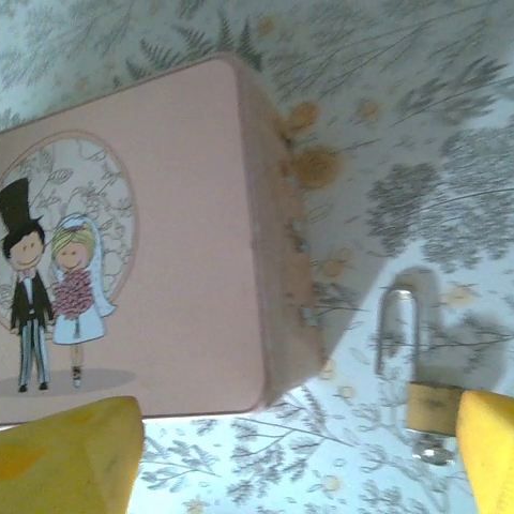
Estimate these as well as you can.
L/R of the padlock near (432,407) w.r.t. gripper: Right.
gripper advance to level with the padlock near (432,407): 99 millimetres.
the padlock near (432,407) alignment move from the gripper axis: Right by 73 millimetres / down by 97 millimetres.
